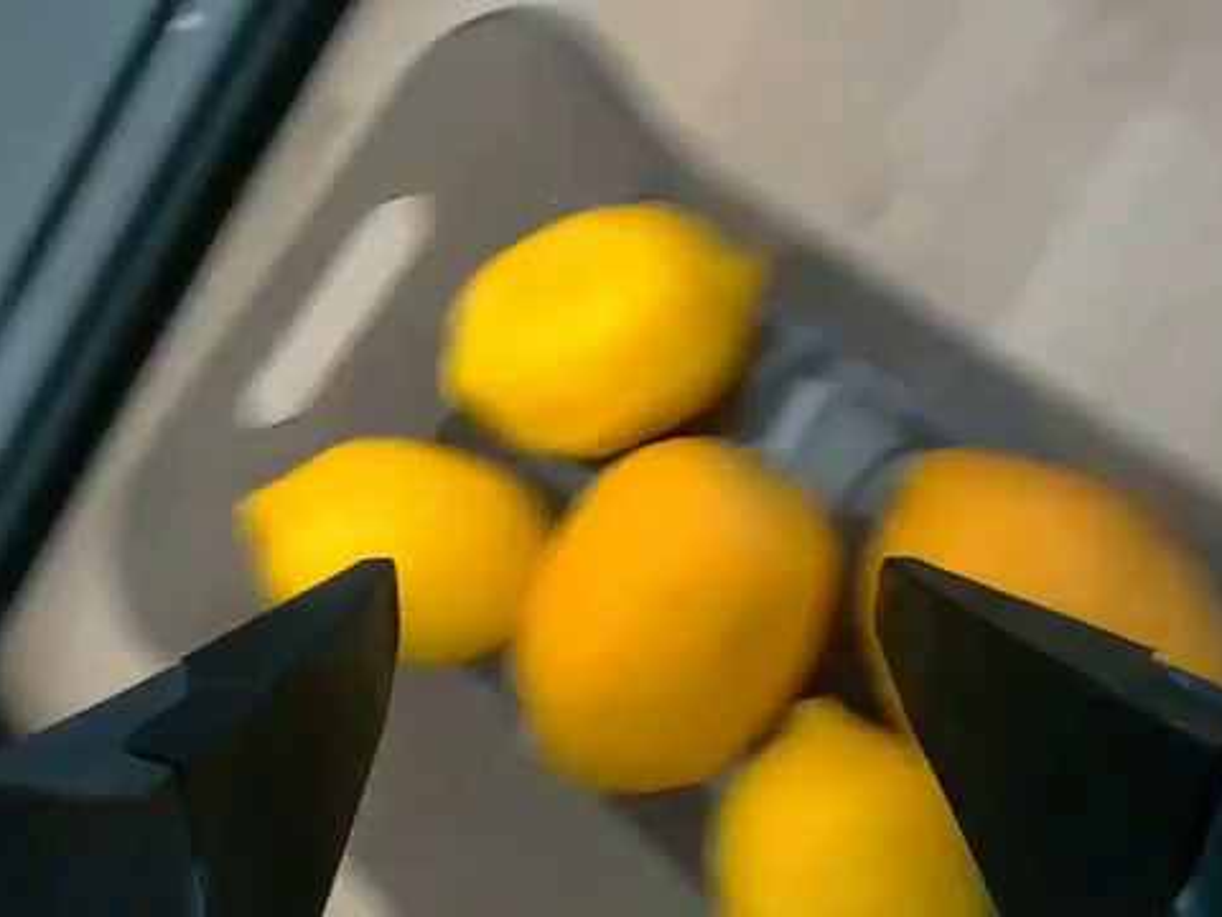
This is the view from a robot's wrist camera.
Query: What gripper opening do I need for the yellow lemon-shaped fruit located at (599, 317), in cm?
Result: 5.9 cm.
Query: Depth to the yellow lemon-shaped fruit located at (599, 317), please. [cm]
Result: 15.9 cm.
